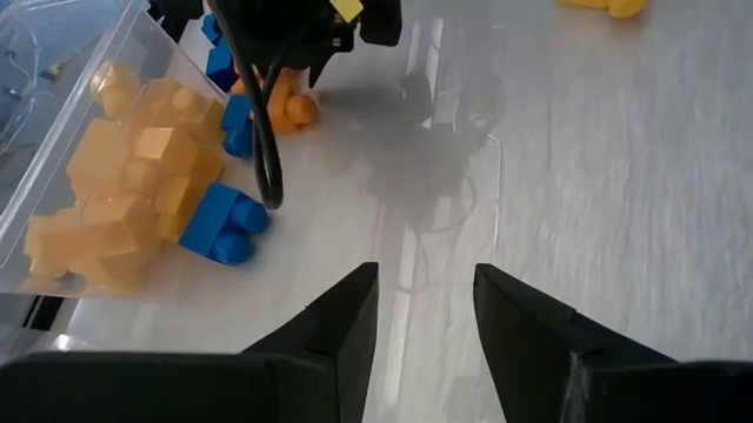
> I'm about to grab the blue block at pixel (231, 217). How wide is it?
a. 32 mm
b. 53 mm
b.
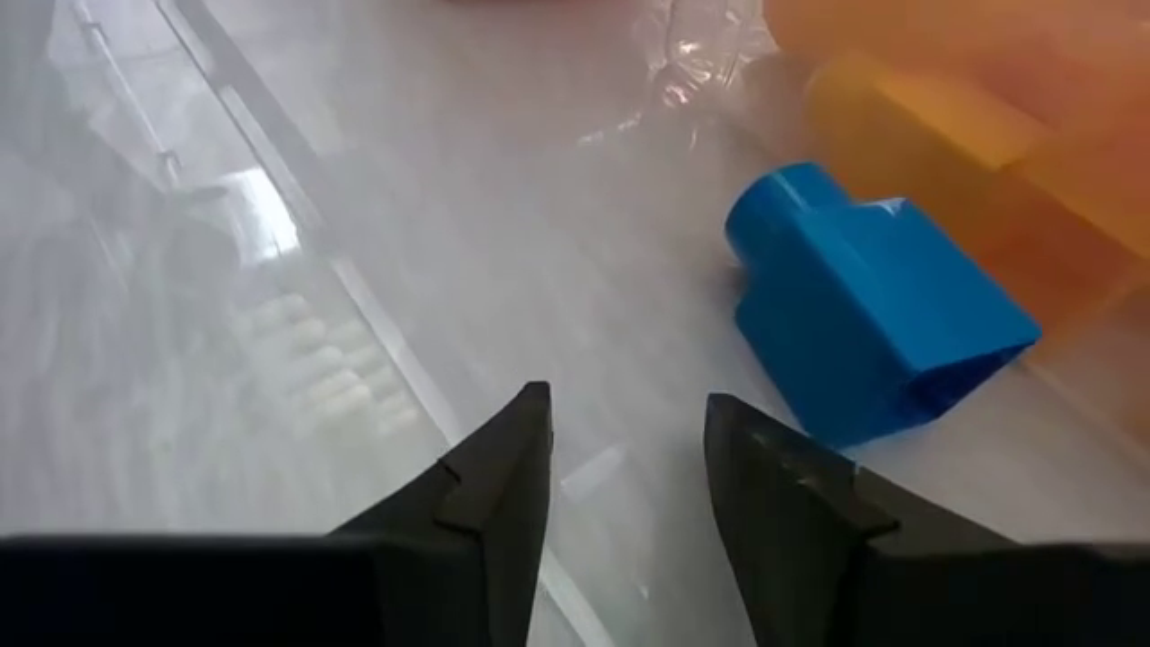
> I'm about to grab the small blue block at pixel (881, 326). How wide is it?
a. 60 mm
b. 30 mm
a.
